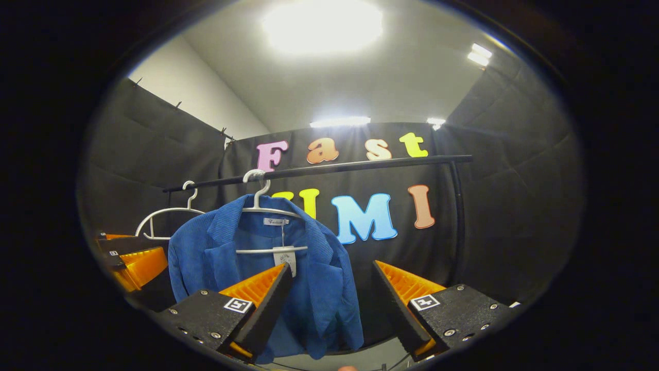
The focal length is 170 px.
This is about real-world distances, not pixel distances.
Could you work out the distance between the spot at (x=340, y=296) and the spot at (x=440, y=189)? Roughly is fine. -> The distance of the spot at (x=340, y=296) from the spot at (x=440, y=189) is about 0.94 meters.
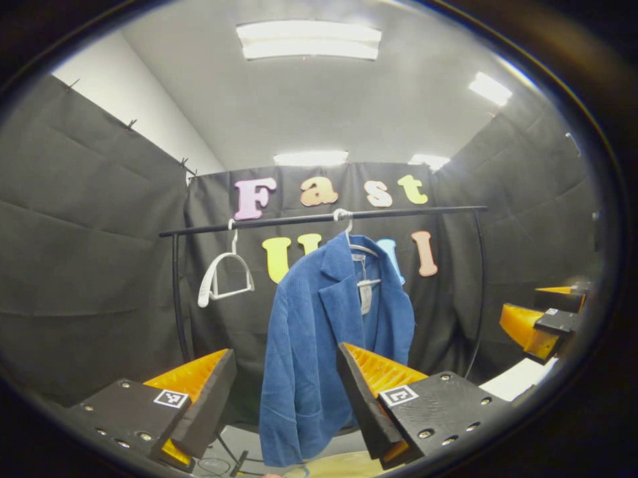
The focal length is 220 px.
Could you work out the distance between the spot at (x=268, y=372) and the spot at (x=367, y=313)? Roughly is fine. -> The distance of the spot at (x=268, y=372) from the spot at (x=367, y=313) is about 0.30 meters.
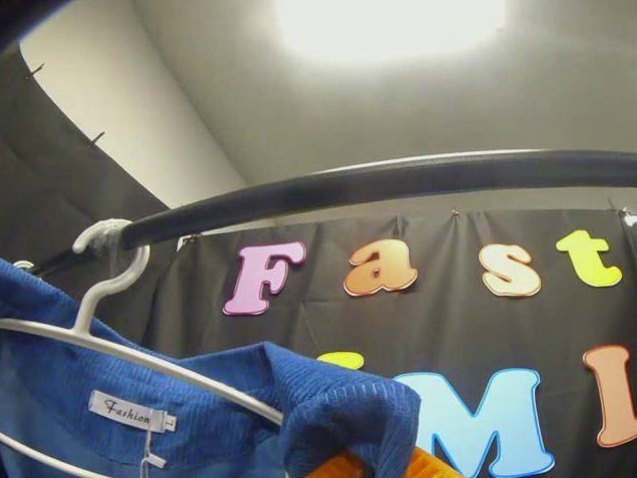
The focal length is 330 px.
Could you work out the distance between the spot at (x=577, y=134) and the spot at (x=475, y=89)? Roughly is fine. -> The distance of the spot at (x=577, y=134) from the spot at (x=475, y=89) is about 0.91 meters.
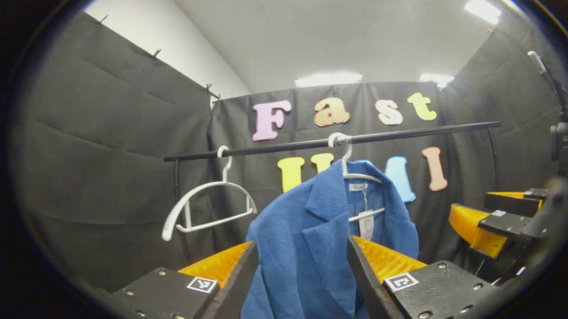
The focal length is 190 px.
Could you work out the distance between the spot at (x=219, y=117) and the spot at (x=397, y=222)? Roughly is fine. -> The distance of the spot at (x=219, y=117) from the spot at (x=397, y=222) is about 1.35 meters.
